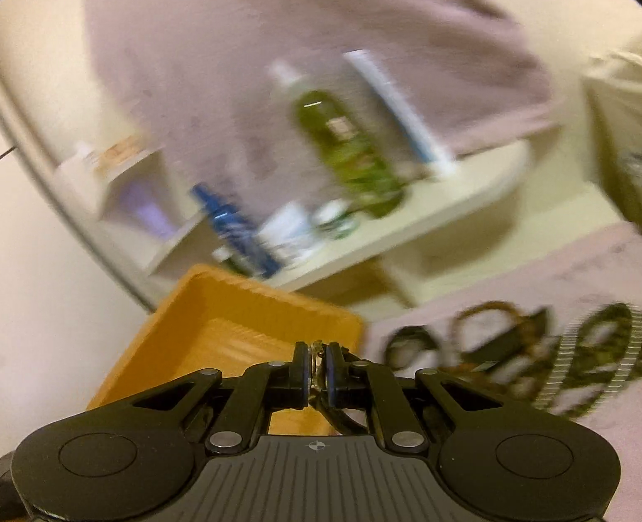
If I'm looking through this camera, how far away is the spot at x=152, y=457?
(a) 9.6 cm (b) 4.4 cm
b
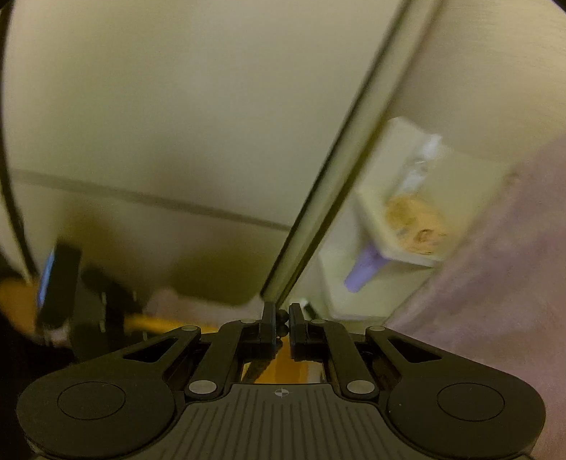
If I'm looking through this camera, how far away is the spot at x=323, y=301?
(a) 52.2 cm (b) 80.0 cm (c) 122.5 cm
a
